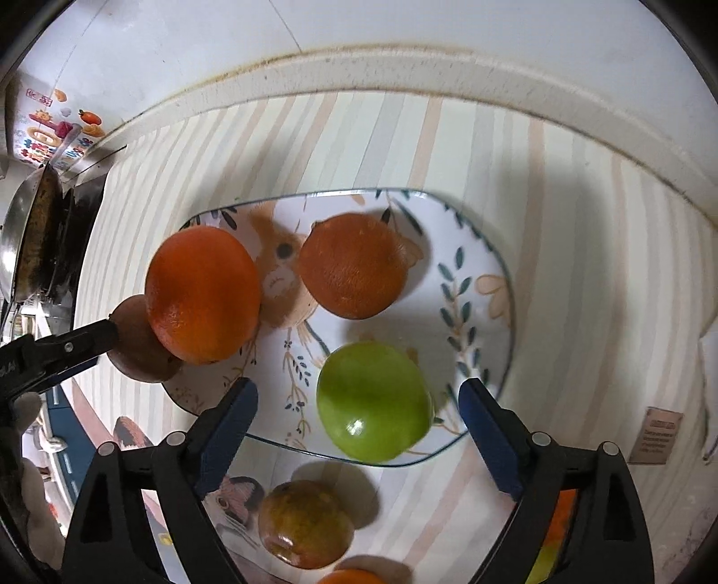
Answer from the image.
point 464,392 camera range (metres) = 0.105
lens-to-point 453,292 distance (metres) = 0.153
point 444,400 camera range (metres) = 0.145
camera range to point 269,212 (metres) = 0.176
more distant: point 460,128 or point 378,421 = point 460,128
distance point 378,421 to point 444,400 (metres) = 0.054
